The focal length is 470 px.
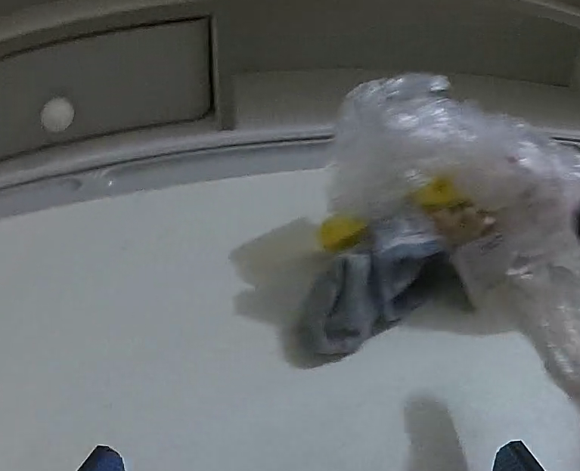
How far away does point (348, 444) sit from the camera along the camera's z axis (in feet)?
0.506

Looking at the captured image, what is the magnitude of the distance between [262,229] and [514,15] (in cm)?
45.9

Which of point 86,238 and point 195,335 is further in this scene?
point 86,238

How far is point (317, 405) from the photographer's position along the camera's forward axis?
6.59 inches

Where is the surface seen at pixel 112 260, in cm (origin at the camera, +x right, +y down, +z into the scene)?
(-9.3, 1.1, 23.1)

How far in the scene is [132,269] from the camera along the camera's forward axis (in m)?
0.226

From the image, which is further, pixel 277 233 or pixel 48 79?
pixel 48 79

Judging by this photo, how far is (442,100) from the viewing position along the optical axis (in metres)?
0.189

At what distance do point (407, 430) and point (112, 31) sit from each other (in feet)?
1.004

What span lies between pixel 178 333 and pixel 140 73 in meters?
0.213

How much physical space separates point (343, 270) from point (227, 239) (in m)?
0.086

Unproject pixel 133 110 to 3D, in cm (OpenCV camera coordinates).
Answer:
(-11.8, -9.9, 33.4)

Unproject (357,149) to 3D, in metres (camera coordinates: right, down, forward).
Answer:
(0.028, -0.036, 0.190)

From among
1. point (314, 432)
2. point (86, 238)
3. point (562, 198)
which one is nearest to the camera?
point (314, 432)

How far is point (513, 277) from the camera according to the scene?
0.219 meters

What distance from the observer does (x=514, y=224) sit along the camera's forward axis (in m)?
0.198

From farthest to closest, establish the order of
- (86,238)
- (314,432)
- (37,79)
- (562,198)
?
(37,79), (86,238), (562,198), (314,432)

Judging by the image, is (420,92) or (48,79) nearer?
(420,92)

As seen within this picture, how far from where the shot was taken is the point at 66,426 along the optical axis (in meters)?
0.155

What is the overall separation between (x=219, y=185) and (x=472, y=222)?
158mm

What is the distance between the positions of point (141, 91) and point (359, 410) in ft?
0.904

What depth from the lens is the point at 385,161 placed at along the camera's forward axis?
0.188 m

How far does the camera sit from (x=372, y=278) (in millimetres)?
184
